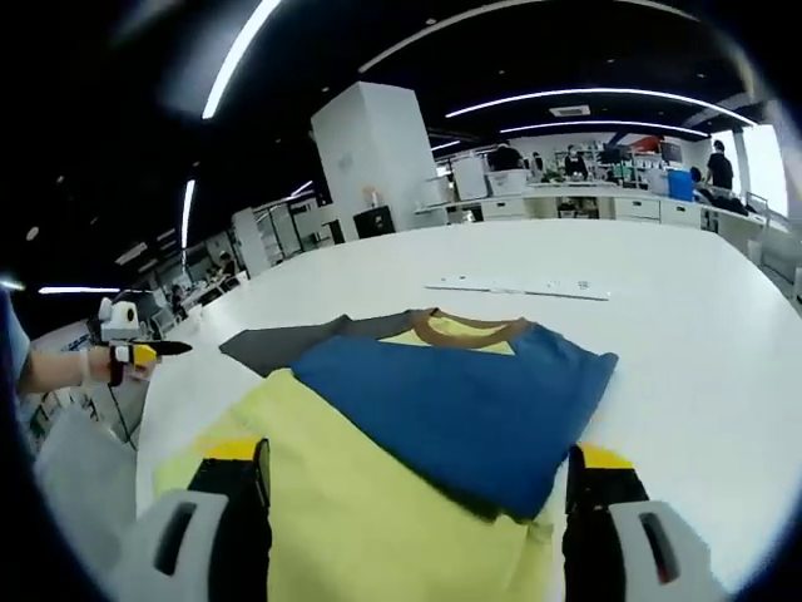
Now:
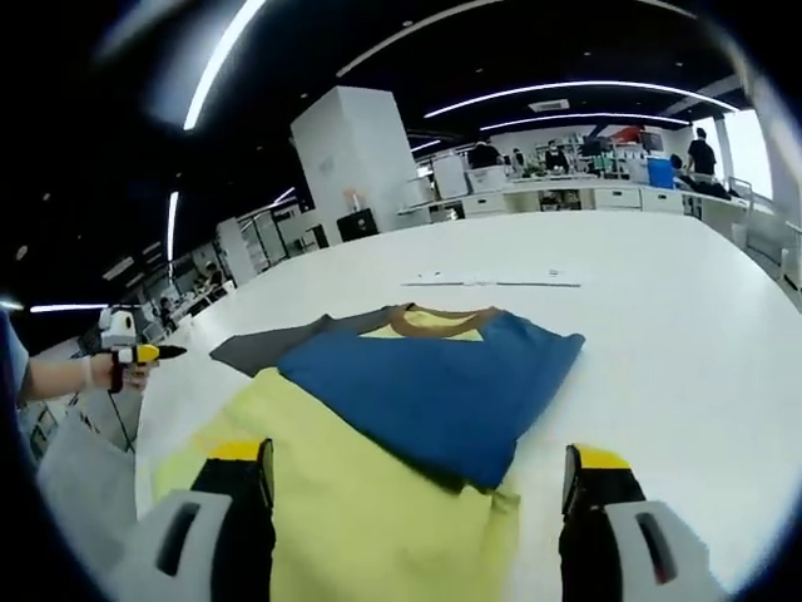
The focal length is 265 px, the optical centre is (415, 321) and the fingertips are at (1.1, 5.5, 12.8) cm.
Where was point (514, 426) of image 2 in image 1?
[550, 451]
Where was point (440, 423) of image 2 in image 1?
[470, 443]
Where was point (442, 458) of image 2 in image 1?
[474, 483]
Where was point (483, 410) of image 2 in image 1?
[516, 432]
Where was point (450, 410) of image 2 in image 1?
[480, 430]
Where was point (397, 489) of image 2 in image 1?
[422, 512]
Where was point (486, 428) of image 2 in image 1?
[520, 451]
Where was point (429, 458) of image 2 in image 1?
[459, 482]
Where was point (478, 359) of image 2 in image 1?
[508, 374]
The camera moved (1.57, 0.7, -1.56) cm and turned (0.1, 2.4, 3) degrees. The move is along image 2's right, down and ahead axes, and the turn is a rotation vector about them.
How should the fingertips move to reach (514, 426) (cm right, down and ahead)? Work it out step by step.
Match in image 1: (550, 451)
Lens distortion: too large to triangulate
Depth ≈ 14.6 cm
Right of the camera ≈ 6.1 cm
Down from the camera ≈ 6.5 cm
From the fingertips = (right, down, depth) − fingertips = (6.1, 6.5, 14.6) − (1.1, 5.5, 12.8) = (5.0, 1.0, 1.8) cm
Would closing now pinch that exact spot? no
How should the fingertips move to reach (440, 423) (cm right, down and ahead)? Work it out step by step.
Match in image 1: (470, 443)
Lens distortion: too large to triangulate
Depth ≈ 17.0 cm
Right of the camera ≈ 1.7 cm
Down from the camera ≈ 6.9 cm
From the fingertips = (right, down, depth) − fingertips = (1.7, 6.9, 17.0) − (1.1, 5.5, 12.8) = (0.6, 1.4, 4.2) cm
Would closing now pinch that exact spot? no
